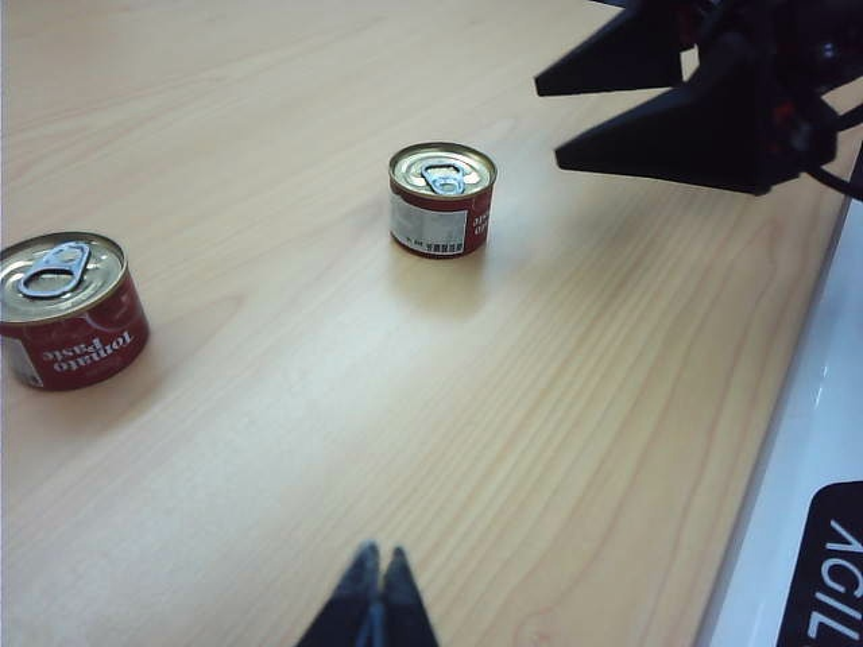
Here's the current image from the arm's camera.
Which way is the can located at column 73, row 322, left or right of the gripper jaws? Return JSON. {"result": "left"}
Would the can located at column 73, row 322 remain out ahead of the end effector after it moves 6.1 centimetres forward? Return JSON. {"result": true}
